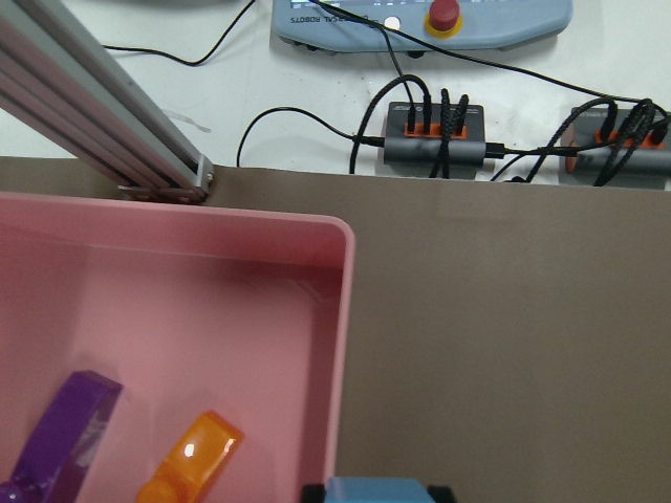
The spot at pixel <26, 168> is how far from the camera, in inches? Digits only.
16.3
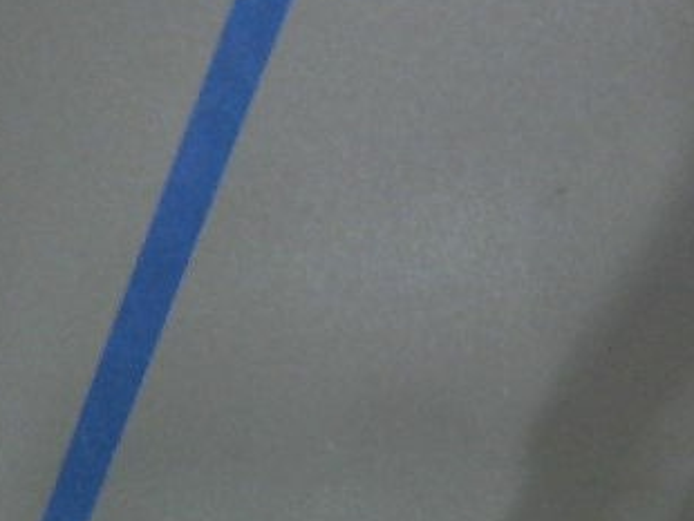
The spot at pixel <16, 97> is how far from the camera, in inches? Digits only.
8.4
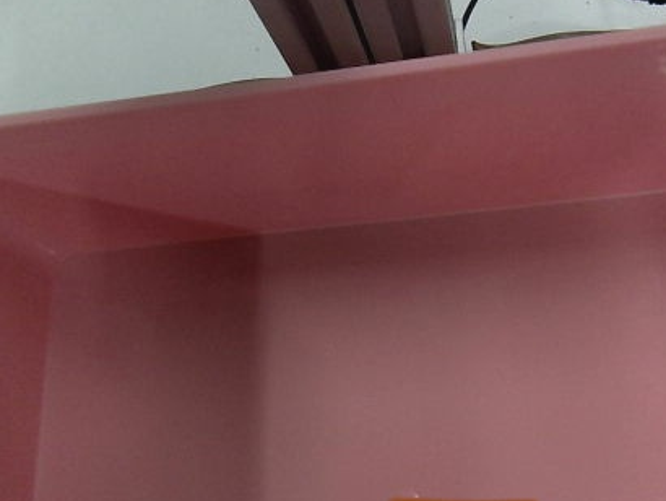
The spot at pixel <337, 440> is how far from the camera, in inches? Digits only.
11.2
